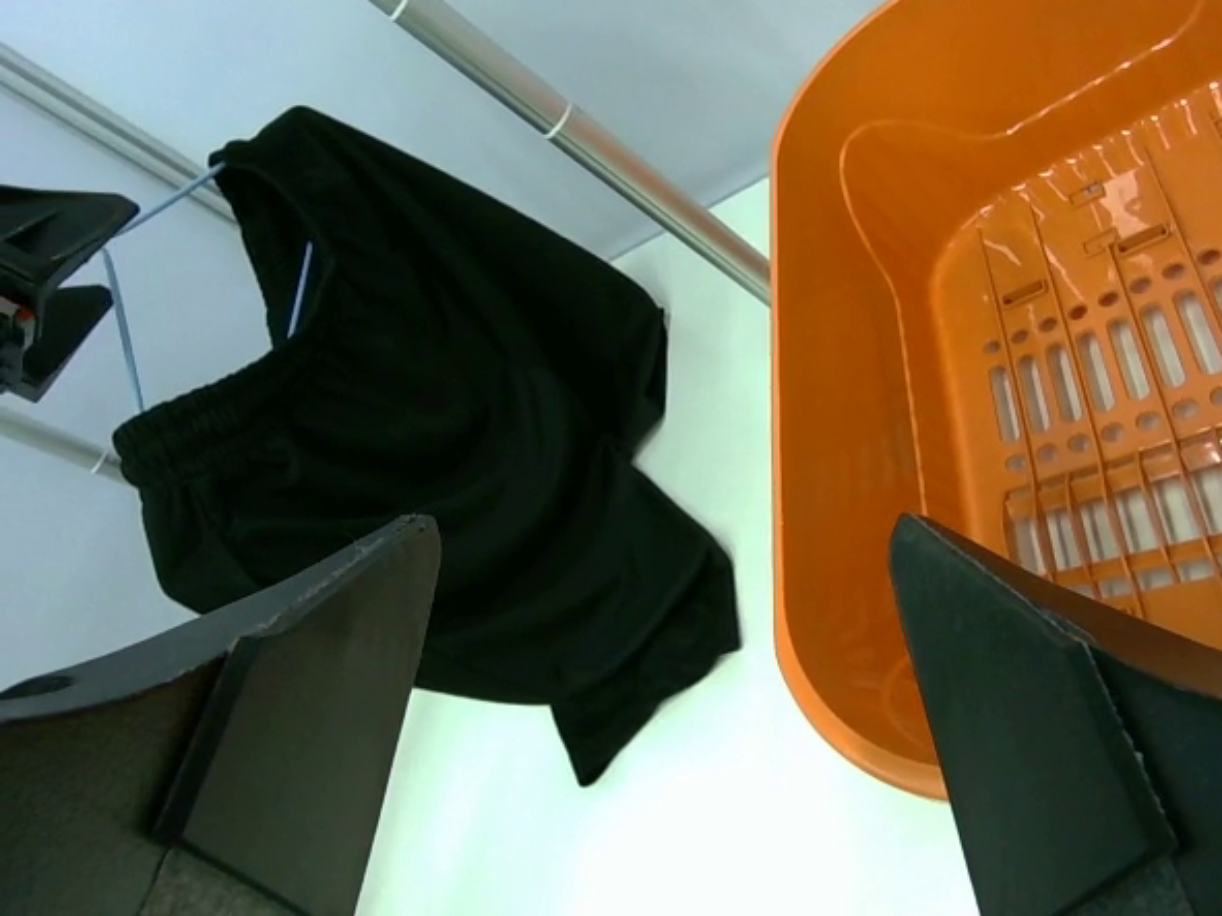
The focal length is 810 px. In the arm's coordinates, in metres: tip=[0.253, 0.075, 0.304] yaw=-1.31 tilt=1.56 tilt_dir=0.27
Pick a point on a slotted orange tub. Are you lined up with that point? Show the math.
Slotted orange tub: pixel (869, 336)
Spot straight below the gripper: (1170, 818)
Error right in the image ≈ -0.038 m
Error up in the image ≈ 0.229 m
Image right, in the arm's axes = (cos(yaw), sin(yaw)) = (cos(-1.31), sin(-1.31)) = (0.258, -0.966)
Image up, in the arm's axes = (-sin(yaw), cos(yaw)) = (0.966, 0.258)
Move = error right * image right + error up * image up = -0.038 * (0.258, -0.966) + 0.229 * (0.966, 0.258) = (0.211, 0.096) m
New position = tip + move = (0.253, 0.075) + (0.211, 0.096) = (0.464, 0.171) m
Length of the move = sqrt(0.211^2 + 0.096^2) = 0.232 m
Lined up (within 0.02 m)? 0.232 >= 0.02, so no
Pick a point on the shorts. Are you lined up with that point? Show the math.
Shorts: pixel (412, 439)
Spot straight below the gripper: (1170, 818)
Error right in the image ≈ -0.329 m
Error up in the image ≈ 0.263 m
Image right, in the arm's axes = (cos(yaw), sin(yaw)) = (cos(-1.31), sin(-1.31)) = (0.258, -0.966)
Image up, in the arm's axes = (-sin(yaw), cos(yaw)) = (0.966, 0.258)
Move = error right * image right + error up * image up = -0.329 * (0.258, -0.966) + 0.263 * (0.966, 0.258) = (0.169, 0.386) m
New position = tip + move = (0.253, 0.075) + (0.169, 0.386) = (0.422, 0.461) m
Length of the move = sqrt(0.169^2 + 0.386^2) = 0.421 m
Lined up (within 0.02 m)? 0.421 >= 0.02, so no
